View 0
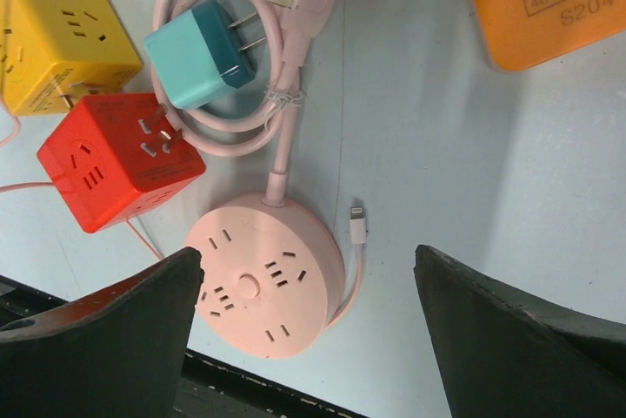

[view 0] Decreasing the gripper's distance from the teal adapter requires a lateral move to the left.
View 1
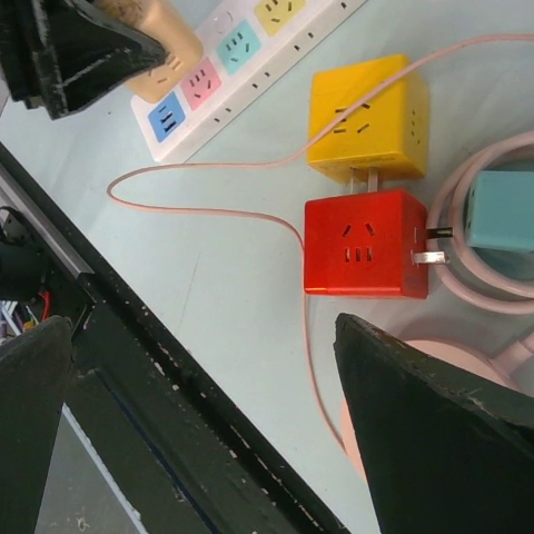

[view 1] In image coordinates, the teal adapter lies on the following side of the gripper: right.
